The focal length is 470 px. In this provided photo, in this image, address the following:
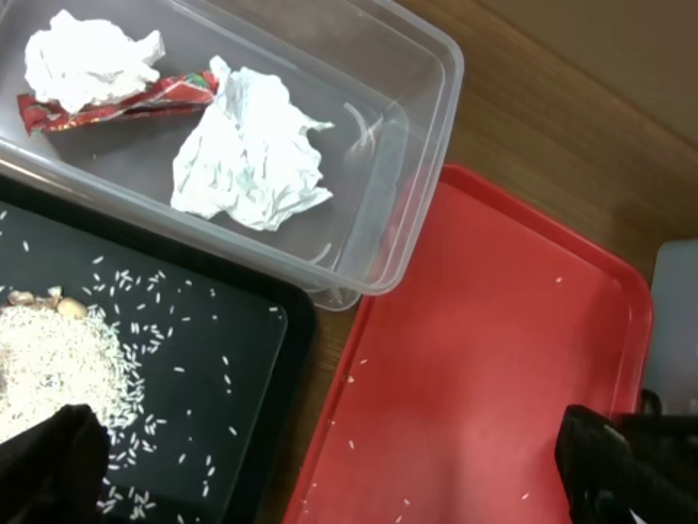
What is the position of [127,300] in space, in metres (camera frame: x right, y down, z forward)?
(-0.151, 0.026, 0.314)

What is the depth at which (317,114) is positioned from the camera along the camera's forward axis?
384 millimetres

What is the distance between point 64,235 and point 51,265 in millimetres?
22

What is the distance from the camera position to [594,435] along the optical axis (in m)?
0.08

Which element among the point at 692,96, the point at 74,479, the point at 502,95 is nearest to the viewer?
the point at 74,479

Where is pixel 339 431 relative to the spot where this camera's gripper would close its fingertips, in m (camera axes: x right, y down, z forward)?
(-0.003, 0.095, 0.262)

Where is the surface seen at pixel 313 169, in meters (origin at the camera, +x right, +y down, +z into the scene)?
(-0.027, -0.070, 0.357)

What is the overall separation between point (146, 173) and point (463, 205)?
10.42 inches

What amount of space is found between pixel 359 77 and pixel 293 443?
29.1cm

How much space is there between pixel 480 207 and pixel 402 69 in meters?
0.15

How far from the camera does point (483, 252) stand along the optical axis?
0.43 m

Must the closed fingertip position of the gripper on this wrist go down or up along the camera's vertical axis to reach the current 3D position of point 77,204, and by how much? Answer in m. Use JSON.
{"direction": "up", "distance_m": 0.071}

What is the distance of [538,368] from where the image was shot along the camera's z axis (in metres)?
0.43

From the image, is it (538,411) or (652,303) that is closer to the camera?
(538,411)

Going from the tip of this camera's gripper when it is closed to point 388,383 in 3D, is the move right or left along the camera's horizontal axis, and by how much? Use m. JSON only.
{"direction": "right", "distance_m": 0.036}

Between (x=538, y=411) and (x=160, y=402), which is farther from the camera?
(x=538, y=411)

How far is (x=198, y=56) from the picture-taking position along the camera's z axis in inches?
14.00

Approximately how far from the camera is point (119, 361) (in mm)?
307

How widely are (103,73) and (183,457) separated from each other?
26.0 centimetres

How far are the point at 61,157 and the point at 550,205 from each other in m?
0.42

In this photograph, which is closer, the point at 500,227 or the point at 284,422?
the point at 284,422

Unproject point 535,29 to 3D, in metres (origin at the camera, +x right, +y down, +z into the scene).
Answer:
(0.191, -0.237, 0.486)

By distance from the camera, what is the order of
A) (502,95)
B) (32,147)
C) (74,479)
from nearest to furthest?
1. (74,479)
2. (32,147)
3. (502,95)

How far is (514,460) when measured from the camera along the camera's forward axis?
1.346ft

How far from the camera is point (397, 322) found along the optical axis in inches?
15.25

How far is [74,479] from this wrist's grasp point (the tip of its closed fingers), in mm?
47

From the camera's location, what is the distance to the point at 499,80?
46.9 centimetres
